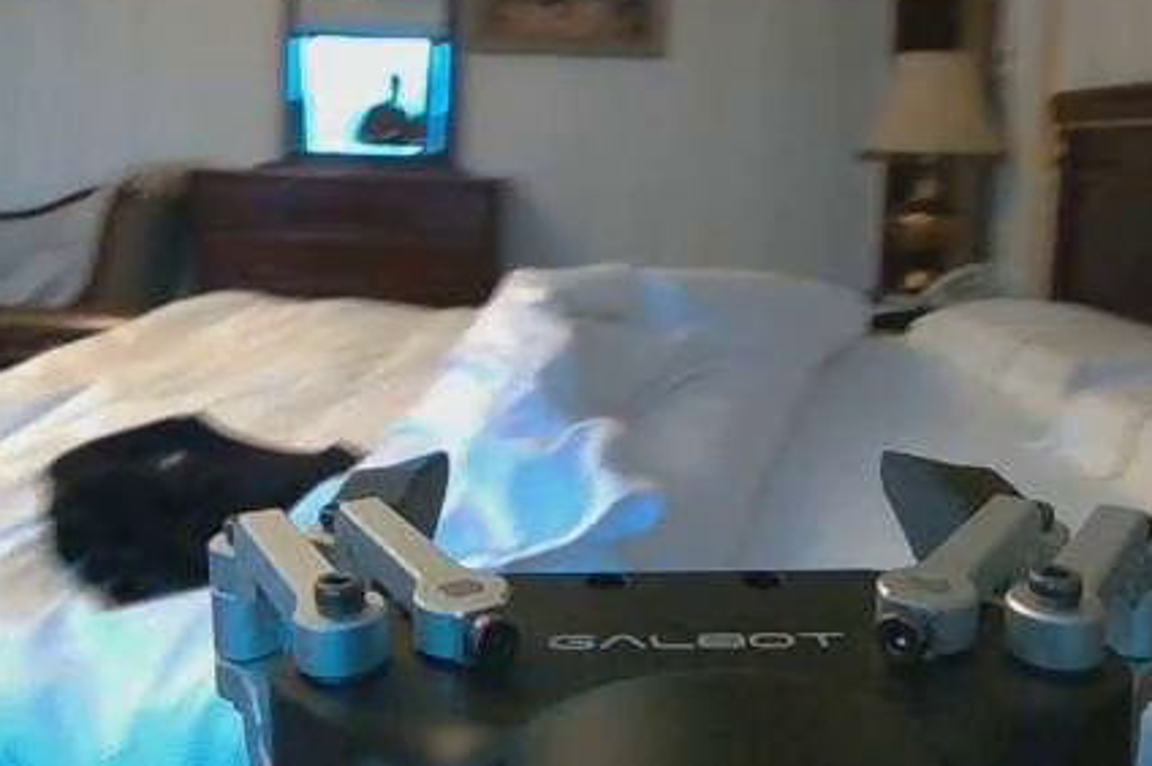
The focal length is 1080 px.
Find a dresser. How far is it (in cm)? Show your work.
Position in the image: (294, 232)
Edges: (195, 228), (499, 241)
Size in the image = sqrt((499 - 195)^2 + (241 - 228)^2) = 304 px
Physical size ≈ 111.6 cm
Depth = focal length * physical size / size in the image = 1080 * 111.6 / 304 = 396.5 cm
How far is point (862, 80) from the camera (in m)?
4.42
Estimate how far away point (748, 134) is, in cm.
442.6
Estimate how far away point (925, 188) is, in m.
3.18
